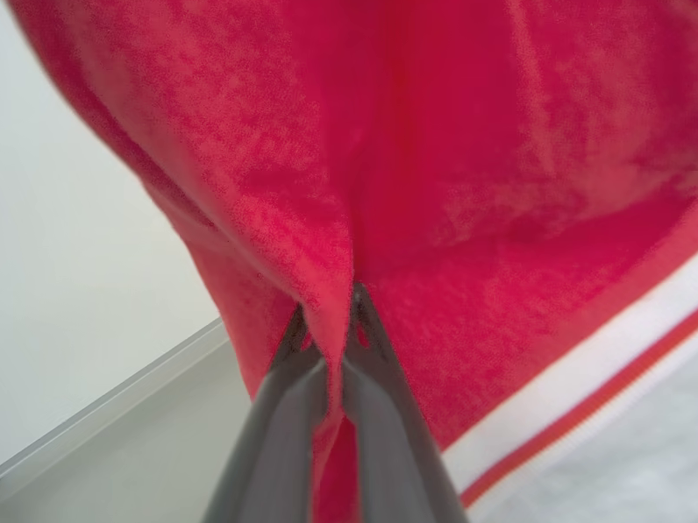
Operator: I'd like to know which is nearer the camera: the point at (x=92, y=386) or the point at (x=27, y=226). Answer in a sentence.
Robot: That would be the point at (x=27, y=226).
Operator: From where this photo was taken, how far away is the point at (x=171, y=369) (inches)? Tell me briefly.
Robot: Around 27.5 inches.
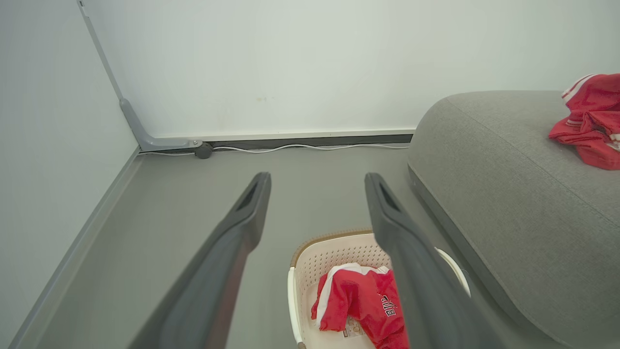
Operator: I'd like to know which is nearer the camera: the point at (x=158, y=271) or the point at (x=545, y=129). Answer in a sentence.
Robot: That would be the point at (x=545, y=129).
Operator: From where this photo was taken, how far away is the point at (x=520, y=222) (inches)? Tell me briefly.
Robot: Around 15.5 inches.
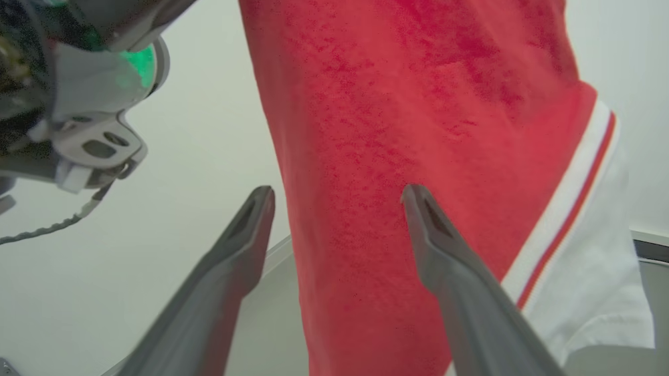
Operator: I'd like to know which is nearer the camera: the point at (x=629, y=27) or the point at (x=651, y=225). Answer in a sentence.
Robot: That would be the point at (x=629, y=27).
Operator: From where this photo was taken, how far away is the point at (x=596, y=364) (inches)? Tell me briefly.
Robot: Around 22.6 inches.
